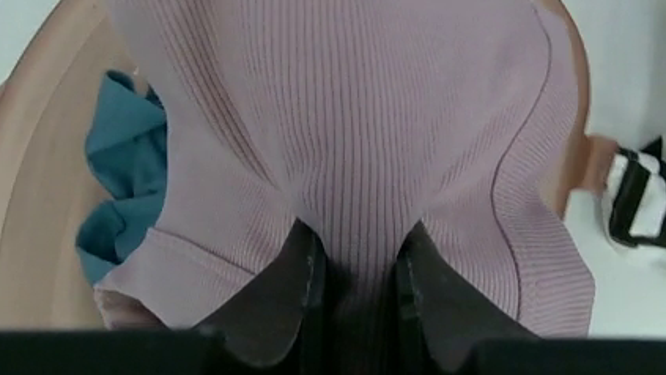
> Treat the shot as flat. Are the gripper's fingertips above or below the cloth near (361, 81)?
below
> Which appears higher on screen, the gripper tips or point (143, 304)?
the gripper tips
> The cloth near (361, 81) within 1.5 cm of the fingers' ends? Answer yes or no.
no
